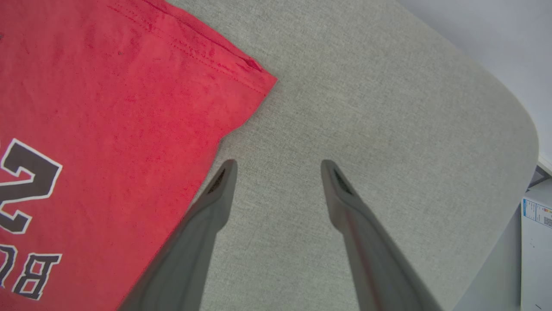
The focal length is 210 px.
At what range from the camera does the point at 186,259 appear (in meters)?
0.063

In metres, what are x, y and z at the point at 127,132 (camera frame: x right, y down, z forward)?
(-0.121, -0.018, 0.169)

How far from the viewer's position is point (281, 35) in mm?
178

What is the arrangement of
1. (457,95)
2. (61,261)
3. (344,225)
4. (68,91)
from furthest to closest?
(457,95) → (61,261) → (68,91) → (344,225)

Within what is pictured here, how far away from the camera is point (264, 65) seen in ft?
0.585

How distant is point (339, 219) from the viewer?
0.085 metres

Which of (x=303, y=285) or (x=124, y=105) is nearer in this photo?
(x=124, y=105)

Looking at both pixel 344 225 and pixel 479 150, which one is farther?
pixel 479 150

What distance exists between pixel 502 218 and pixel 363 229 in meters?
0.332

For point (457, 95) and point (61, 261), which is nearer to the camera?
point (61, 261)

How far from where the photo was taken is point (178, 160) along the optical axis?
17.8 centimetres

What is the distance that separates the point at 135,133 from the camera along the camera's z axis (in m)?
0.170

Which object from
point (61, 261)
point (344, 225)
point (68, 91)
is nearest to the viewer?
point (344, 225)

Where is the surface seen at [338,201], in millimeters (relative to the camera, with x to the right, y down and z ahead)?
(25, 19, 85)

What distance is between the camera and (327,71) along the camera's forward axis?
188 mm

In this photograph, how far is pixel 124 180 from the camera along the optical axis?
0.175m

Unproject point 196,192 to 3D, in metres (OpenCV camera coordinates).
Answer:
(-0.069, 0.034, 0.184)

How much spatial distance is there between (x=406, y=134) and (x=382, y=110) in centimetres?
3.7

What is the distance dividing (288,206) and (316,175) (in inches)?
1.57

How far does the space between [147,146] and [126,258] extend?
0.108m

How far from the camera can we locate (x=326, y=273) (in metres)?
0.223

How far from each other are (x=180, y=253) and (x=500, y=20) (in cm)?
45.8

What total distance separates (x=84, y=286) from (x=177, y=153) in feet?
0.535
